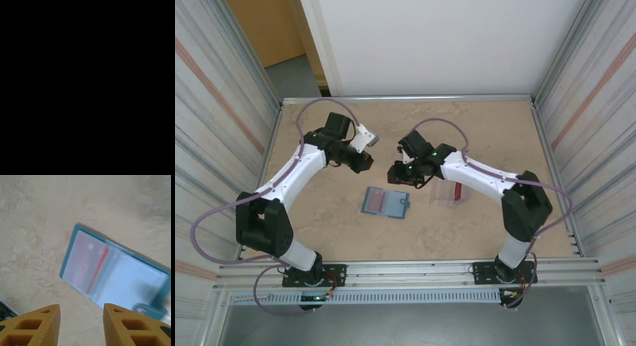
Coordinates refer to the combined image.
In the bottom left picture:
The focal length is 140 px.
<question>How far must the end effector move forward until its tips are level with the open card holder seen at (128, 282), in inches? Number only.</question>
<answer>3.5</answer>
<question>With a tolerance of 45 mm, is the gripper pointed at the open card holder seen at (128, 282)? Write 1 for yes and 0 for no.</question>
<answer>0</answer>
